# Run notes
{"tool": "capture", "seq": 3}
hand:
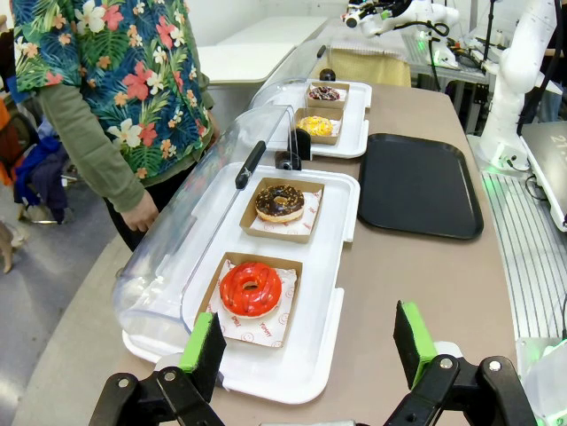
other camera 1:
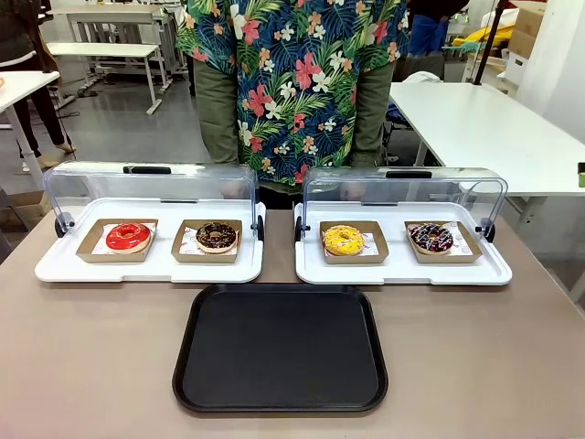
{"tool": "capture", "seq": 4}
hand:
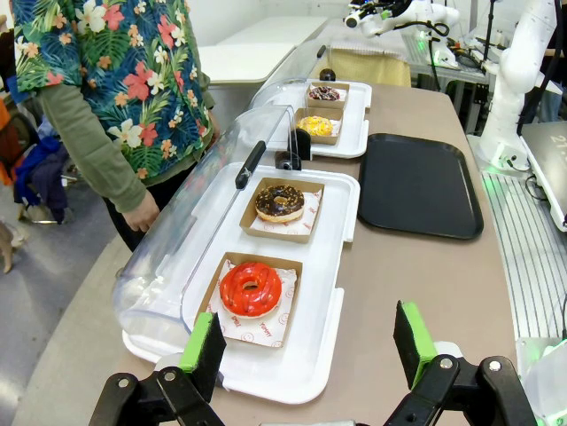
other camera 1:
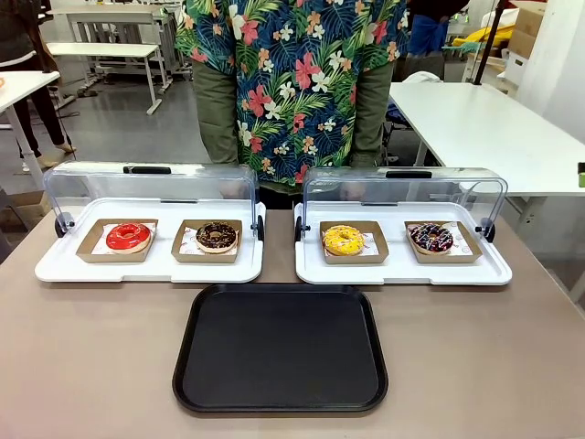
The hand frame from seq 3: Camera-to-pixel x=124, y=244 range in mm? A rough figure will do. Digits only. 1763
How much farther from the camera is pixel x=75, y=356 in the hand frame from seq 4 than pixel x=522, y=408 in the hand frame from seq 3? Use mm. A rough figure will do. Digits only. 1182
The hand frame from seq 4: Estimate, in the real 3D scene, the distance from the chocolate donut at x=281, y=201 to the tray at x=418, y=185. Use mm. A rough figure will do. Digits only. 305
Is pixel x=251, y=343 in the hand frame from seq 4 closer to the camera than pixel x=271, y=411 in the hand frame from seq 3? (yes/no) no
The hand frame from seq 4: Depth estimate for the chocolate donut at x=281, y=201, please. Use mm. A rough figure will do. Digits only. 606
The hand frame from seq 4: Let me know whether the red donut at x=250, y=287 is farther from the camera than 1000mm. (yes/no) no
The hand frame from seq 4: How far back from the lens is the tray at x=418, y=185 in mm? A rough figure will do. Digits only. 657
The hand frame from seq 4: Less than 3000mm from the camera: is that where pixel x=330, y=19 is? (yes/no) yes
